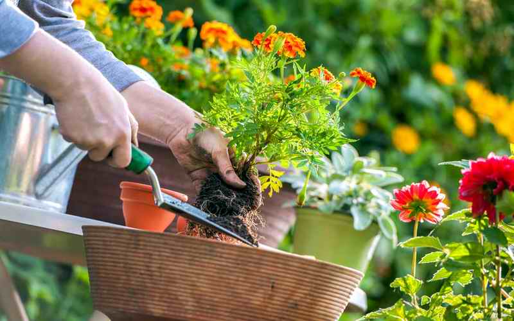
distant one of the terracotta flower pot at (x=145, y=207), the garden trowel: The terracotta flower pot
the green plastic plant pot at (x=334, y=239) range from camera: 7.5 feet
closer: pixel (x=432, y=203) or pixel (x=308, y=249): Pixel (x=432, y=203)
pixel (x=376, y=223) z distance from camera: 7.6 feet
pixel (x=202, y=85) camera range: 7.7 feet
